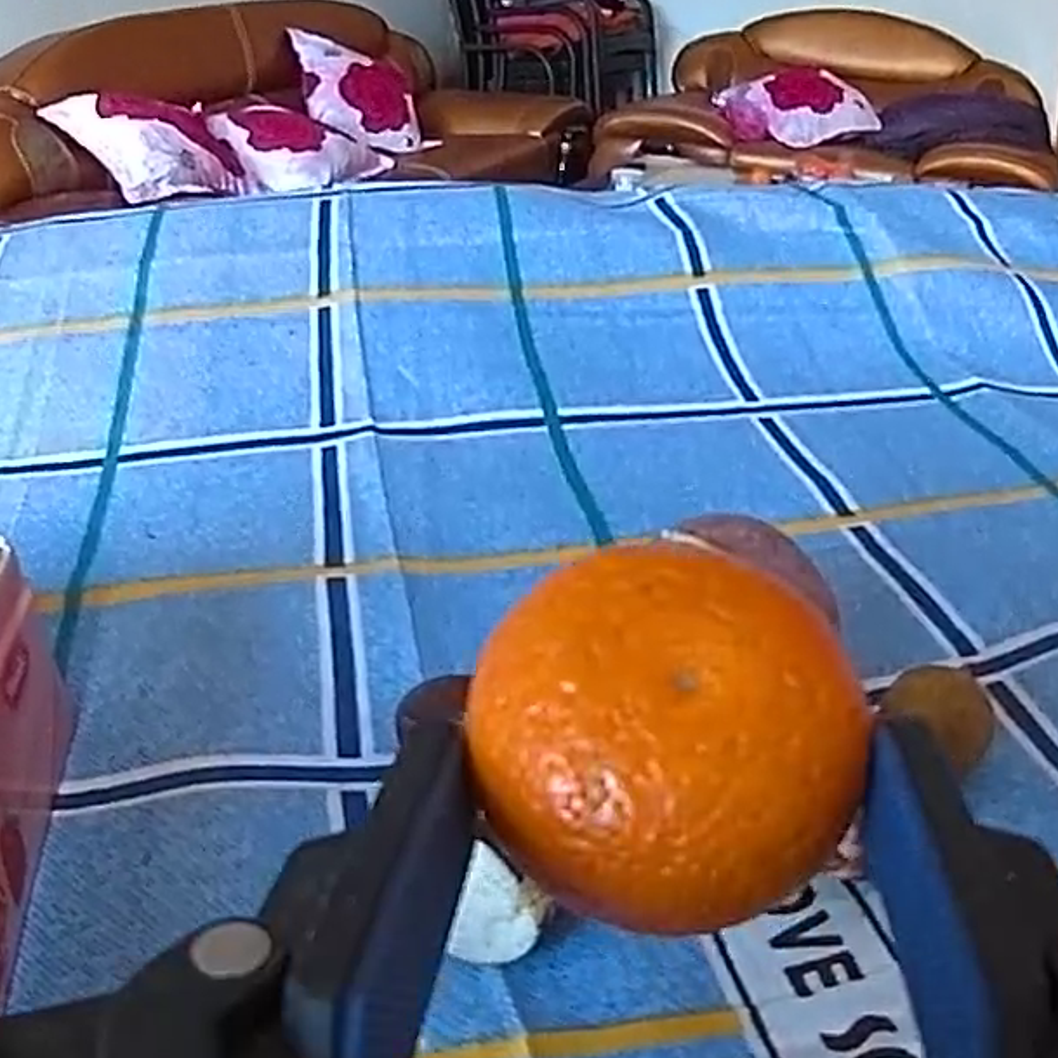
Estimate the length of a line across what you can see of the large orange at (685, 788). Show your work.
True size ≈ 4.5 cm
Edges: (611, 545), (728, 927)
Apparent size = sqrt((728 - 611)^2 + (927 - 545)^2) = 400 px
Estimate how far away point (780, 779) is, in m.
0.106
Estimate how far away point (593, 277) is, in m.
0.436
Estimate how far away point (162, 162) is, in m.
1.988
